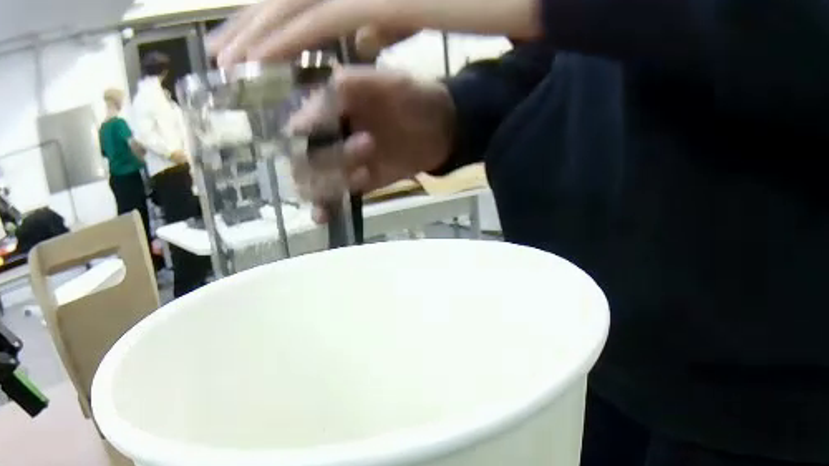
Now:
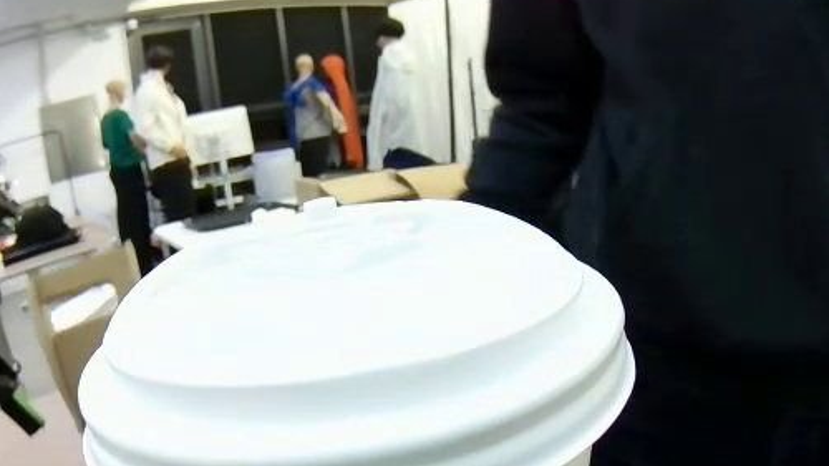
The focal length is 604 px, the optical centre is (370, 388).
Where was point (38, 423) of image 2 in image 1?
[42, 403]
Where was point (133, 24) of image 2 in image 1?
[128, 32]
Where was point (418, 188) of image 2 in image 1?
[424, 184]
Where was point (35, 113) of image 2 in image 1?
[33, 124]
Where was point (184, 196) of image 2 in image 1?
[185, 202]
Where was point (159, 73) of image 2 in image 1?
[157, 80]
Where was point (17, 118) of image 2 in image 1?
[15, 129]
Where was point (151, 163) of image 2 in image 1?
[151, 170]
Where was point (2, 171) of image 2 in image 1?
[1, 181]
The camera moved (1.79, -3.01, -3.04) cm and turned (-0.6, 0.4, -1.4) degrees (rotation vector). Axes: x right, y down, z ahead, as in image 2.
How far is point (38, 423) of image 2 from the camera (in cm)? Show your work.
Same point in image 1: (42, 403)
Lens distortion: too large to triangulate
Estimated depth: about 46.9 cm
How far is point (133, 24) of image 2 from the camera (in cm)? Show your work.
Same point in image 1: (128, 32)
Lens distortion: too large to triangulate
Estimated depth: about 525.1 cm
